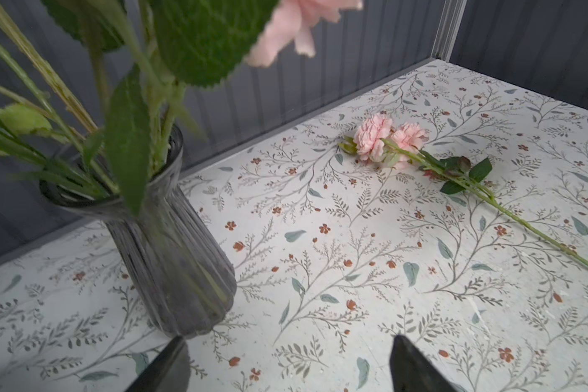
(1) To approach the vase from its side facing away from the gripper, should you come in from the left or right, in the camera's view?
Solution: left
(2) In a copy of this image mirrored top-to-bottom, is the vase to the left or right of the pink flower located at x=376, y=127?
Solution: left
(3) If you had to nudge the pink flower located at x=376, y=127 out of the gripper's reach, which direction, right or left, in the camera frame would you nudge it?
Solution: right
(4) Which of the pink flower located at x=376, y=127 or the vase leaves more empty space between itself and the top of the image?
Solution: the vase
